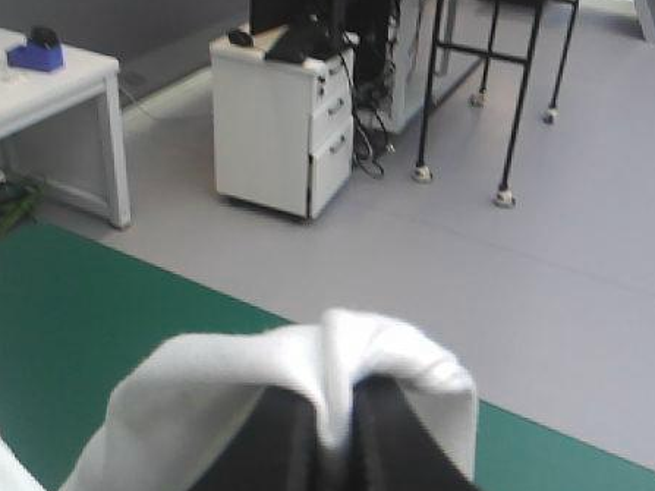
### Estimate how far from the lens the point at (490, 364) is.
2.088 metres

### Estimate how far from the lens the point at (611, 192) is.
2.960 metres

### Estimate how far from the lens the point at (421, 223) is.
2.706 metres

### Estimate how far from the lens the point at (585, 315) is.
2.295 metres

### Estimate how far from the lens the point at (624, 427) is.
1.922 metres

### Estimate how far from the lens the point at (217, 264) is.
2.426 metres

